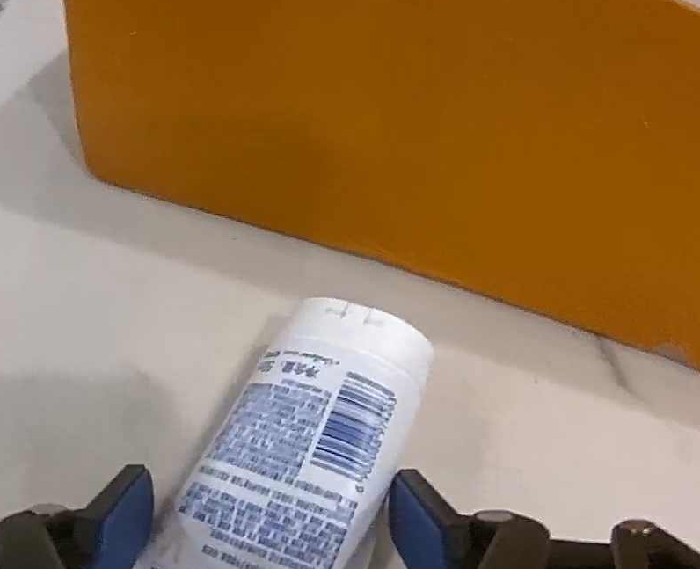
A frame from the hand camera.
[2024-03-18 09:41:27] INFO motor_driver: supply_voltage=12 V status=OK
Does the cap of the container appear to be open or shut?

The cap appears to be shut.

For this image, determine the depth of pixel (115, 219). I need it in inches.

About 8.7 inches

Camera distance of pixel (506, 428) (inches)?

About 7.4 inches

Checking: how far is pixel (424, 58) from my camera right now (inches)?

About 6.5 inches

Is it the white lotion tube at (312, 431) or the orange box at (462, 105) that's farther from the camera?

The orange box

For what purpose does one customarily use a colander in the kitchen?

A colander is used to drain liquid from food such as pasta or washed vegetables.

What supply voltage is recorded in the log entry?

12 V

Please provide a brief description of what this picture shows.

A white bottle with blue printing and a barcode lies between two gripper jaws on a pale surface, with a large orange box-like object behind it.

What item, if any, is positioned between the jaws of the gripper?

A white bottle with blue printing is positioned between the jaws.

